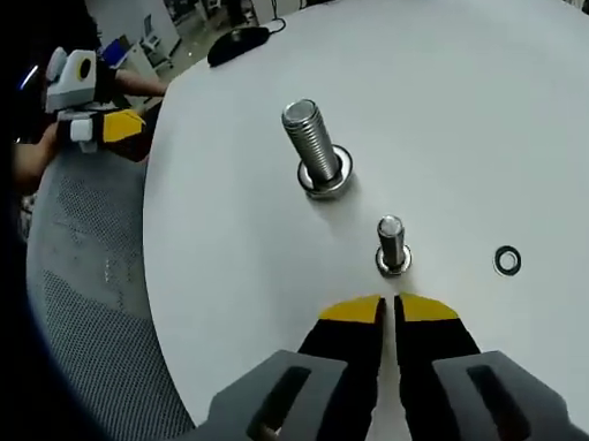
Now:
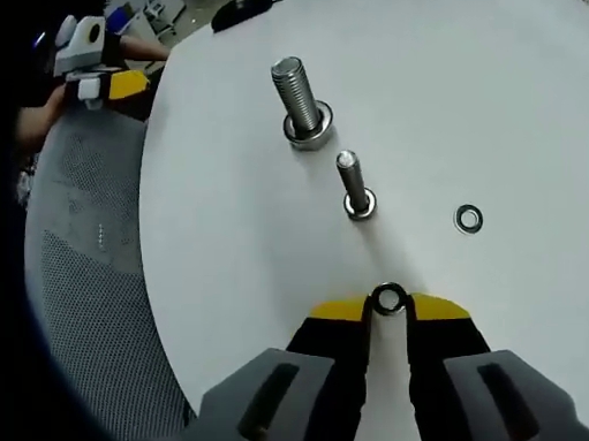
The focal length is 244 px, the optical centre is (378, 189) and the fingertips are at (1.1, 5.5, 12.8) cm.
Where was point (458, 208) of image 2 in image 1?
[496, 251]
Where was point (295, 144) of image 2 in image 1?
[312, 194]
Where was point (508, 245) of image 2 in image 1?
[545, 280]
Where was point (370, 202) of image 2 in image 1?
[406, 257]
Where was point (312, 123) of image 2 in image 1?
[331, 172]
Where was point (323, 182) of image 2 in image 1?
[345, 233]
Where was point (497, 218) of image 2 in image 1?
[533, 254]
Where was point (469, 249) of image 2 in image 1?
[509, 289]
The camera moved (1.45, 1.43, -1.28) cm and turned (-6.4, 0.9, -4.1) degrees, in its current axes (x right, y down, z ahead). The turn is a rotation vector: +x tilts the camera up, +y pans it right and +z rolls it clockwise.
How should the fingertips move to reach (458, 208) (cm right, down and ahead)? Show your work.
In image 1: (496, 251)
Lens distortion: too large to triangulate
Depth by eye ≈ 14.8 cm
Right of the camera ≈ 5.1 cm
Down from the camera ≈ 1.2 cm
Offset = (right, down, depth) - fingertips = (5.1, 1.2, 14.8) - (1.1, 5.5, 12.8) = (4.0, -4.3, 2.0) cm
Would closing now pinch that exact spot? no
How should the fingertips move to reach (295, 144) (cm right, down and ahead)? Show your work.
In image 1: (312, 194)
Lens distortion: too large to triangulate
Depth by eye ≈ 16.0 cm
Right of the camera ≈ -5.7 cm
Down from the camera ≈ -3.1 cm
Offset = (right, down, depth) - fingertips = (-5.7, -3.1, 16.0) - (1.1, 5.5, 12.8) = (-6.8, -8.6, 3.2) cm
Would closing now pinch that exact spot? no
